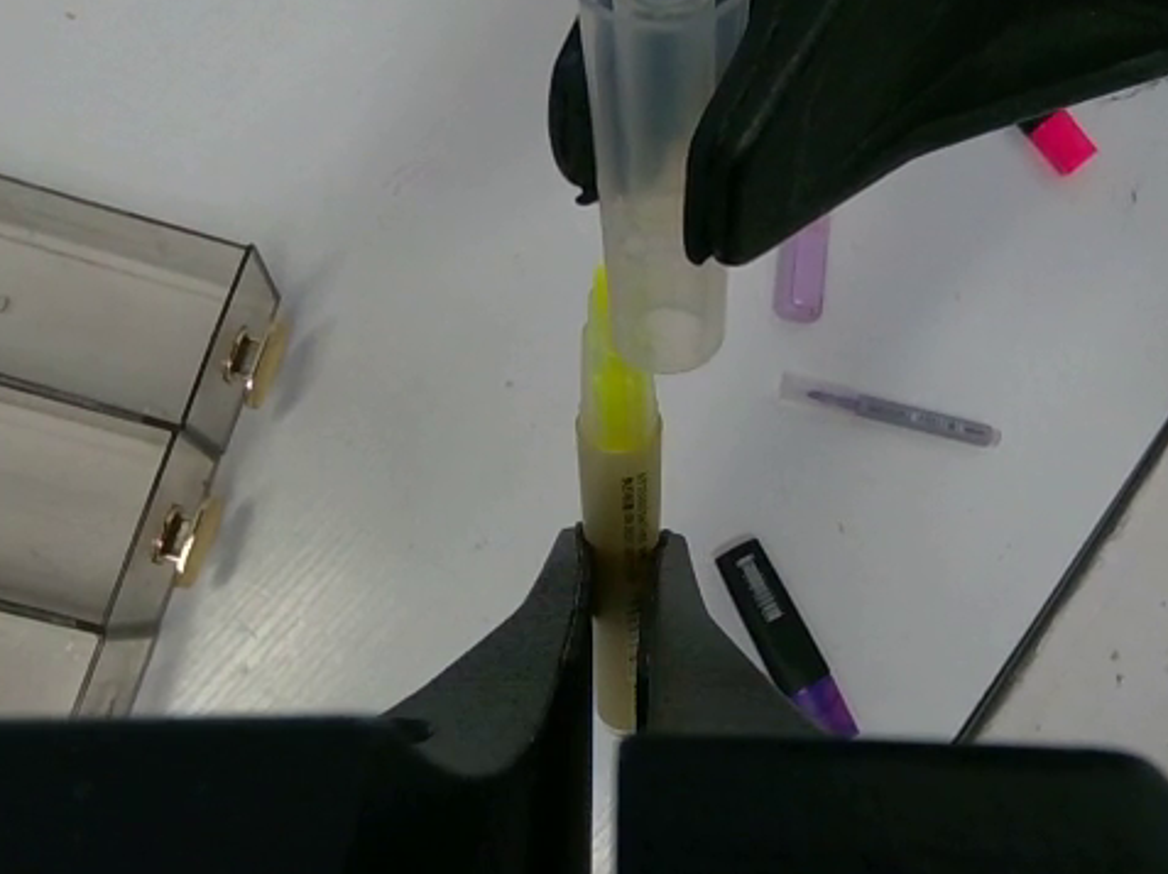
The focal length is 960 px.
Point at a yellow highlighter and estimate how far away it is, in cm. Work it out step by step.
Pixel: (618, 407)
Edges: (584, 500), (659, 500)
Span in the image = 659 - 584 = 75 px
Physical span: about 1.0 cm
Depth = focal length * physical span / span in the image = 960 * 1.0 / 75 = 12.8 cm
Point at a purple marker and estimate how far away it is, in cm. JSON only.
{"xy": [787, 649], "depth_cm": 45.2}
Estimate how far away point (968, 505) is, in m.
0.50
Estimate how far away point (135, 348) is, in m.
0.43
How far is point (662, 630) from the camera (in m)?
0.10
